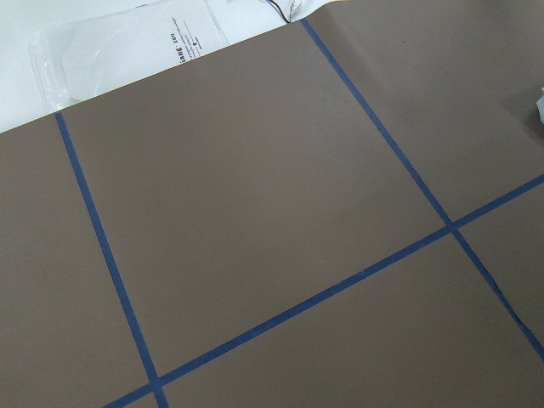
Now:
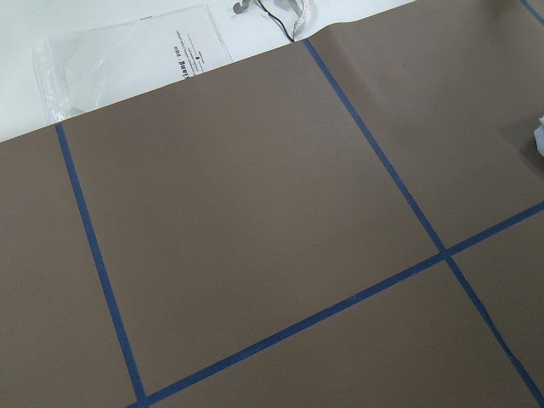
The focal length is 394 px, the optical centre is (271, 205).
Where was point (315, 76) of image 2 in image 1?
[314, 56]
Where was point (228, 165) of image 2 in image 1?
[230, 147]
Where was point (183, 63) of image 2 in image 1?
[180, 49]
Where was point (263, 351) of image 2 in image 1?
[273, 329]
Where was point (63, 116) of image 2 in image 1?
[62, 106]
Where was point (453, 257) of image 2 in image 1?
[460, 229]
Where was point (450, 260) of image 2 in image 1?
[457, 233]
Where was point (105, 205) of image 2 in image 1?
[109, 191]
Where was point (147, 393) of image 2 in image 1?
[159, 375]
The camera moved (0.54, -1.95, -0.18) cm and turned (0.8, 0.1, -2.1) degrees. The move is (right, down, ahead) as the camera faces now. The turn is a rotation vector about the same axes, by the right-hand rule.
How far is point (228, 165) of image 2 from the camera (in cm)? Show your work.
Match in image 1: (230, 147)
Lens distortion: small
With the camera's turn undone = (230, 147) rotated by (-0.8, -0.1, 2.1) degrees = (231, 151)
Parallax in y = 151 − 165 = -14 px
Pixels from centre = 151 − 205 = -54 px
Depth = (focal length × move down − pixels from centre × move ahead) / parallax = (394 × (-1.95) − (-54) × (-0.18)) / (-14) = (-768.3 − 9.72) / (-14) = -778.02 / (-14) = 55.6 cm
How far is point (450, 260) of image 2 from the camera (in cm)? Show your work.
Match in image 1: (457, 233)
Lens distortion: small
With the camera's turn undone = (457, 233) rotated by (-0.8, -0.1, 2.1) degrees = (455, 245)
Parallax in y = 245 − 260 = -15 px
Pixels from centre = 245 − 205 = 40 px
Depth = (focal length × move down − pixels from centre × move ahead) / parallax = (394 × (-1.95) − 40 × (-0.18)) / (-15) = (-768.3 − (-7.2)) / (-15) = -761.1 / (-15) = 50.7 cm
